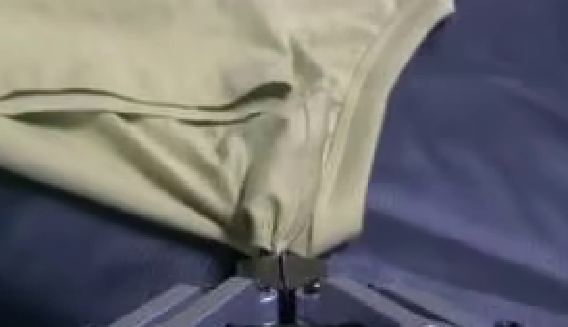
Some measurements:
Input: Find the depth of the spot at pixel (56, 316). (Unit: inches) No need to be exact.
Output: 9 inches
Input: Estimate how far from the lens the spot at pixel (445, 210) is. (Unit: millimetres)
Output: 269 millimetres
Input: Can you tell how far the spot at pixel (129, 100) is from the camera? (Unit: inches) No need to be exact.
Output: 10 inches
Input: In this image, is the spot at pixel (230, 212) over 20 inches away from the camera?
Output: No
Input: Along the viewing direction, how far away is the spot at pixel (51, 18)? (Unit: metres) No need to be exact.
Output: 0.29 metres
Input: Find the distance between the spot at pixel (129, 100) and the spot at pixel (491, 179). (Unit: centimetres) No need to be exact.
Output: 16 centimetres
